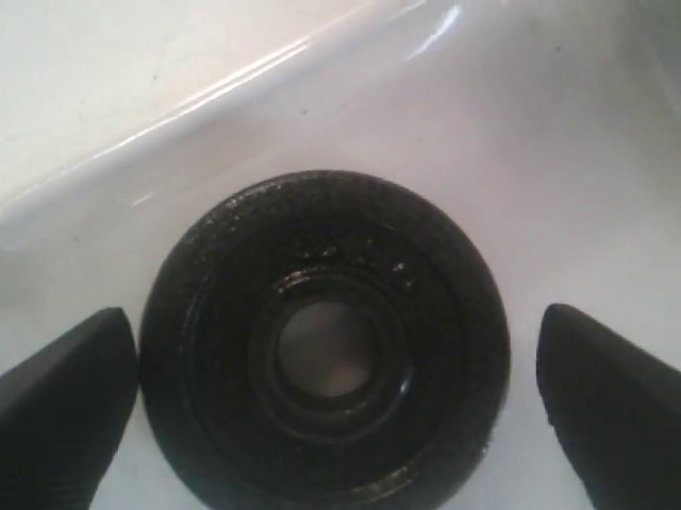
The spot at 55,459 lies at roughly 7 centimetres from the camera.
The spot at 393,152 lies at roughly 15 centimetres from the camera.
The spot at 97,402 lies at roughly 9 centimetres from the camera.
